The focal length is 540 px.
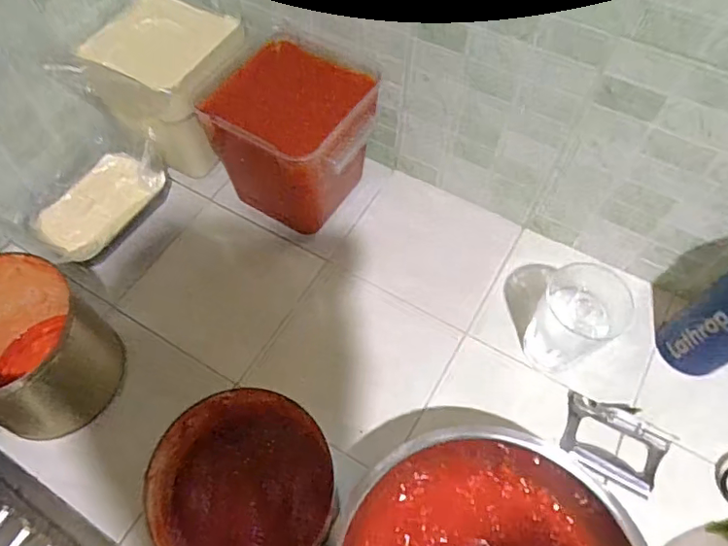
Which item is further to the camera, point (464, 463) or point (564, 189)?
point (564, 189)

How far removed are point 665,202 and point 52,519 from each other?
737 millimetres

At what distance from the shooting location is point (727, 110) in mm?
496

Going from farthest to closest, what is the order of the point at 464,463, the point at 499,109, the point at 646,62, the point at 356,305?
1. the point at 356,305
2. the point at 499,109
3. the point at 464,463
4. the point at 646,62

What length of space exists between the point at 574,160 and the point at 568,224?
0.109 meters

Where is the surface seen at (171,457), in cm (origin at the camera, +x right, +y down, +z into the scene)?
(-16.8, 16.0, 46.2)

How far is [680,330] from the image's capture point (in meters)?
0.623

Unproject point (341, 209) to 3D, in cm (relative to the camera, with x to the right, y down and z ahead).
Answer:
(-3.2, -9.0, 76.5)

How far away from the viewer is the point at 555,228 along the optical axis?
72.7 cm

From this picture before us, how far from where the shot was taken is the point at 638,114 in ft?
1.776

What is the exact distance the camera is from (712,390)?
648 millimetres

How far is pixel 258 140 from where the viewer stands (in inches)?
23.80

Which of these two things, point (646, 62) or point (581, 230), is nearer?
point (646, 62)

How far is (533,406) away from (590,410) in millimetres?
62

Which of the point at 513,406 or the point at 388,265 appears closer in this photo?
the point at 513,406

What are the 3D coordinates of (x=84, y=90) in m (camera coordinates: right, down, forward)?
(-0.372, -0.242, 0.700)

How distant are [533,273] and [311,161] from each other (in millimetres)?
328

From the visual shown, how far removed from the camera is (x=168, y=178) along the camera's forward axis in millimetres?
754

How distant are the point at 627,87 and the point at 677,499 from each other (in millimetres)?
421

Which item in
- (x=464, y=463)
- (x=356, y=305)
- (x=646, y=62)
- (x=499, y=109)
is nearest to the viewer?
(x=646, y=62)

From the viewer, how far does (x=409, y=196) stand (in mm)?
773

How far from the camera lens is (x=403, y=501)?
1.747 feet

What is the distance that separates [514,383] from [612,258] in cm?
21.4
